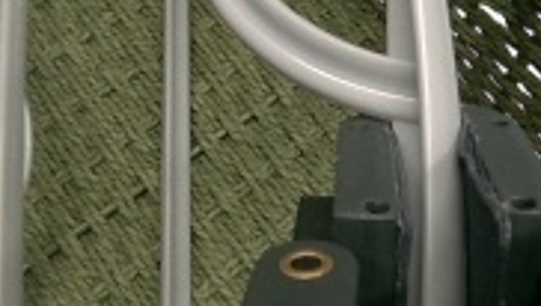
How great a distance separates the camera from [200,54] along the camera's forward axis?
0.926ft

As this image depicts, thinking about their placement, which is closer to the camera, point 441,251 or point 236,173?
point 441,251

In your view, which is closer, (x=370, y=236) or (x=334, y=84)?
(x=370, y=236)

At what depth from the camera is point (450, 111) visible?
0.311 feet

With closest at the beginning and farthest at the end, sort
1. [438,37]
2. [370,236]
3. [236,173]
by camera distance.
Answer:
[370,236] < [438,37] < [236,173]

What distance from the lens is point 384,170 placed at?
0.288ft

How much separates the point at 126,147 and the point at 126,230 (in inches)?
1.34

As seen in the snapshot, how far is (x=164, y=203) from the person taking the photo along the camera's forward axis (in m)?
0.254

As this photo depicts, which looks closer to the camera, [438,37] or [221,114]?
[438,37]

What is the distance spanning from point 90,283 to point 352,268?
194 mm

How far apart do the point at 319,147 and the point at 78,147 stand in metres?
0.095

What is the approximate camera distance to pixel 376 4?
0.278 meters

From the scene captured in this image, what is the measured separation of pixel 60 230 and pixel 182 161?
5.1 cm

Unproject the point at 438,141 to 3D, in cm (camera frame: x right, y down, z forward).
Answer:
(2.5, -0.2, 9.3)

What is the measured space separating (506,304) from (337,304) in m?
0.024

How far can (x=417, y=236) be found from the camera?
92 mm

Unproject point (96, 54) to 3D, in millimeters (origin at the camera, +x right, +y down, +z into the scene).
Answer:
(-72, -42, 283)

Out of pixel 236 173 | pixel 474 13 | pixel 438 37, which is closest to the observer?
pixel 438 37

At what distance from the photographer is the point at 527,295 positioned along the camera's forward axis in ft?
0.246

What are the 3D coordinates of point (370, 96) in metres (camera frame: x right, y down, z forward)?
(0.016, -0.009, 0.102)

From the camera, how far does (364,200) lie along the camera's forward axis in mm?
81

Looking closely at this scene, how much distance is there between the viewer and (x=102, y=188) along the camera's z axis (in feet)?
0.856

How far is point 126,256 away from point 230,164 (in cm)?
5.2
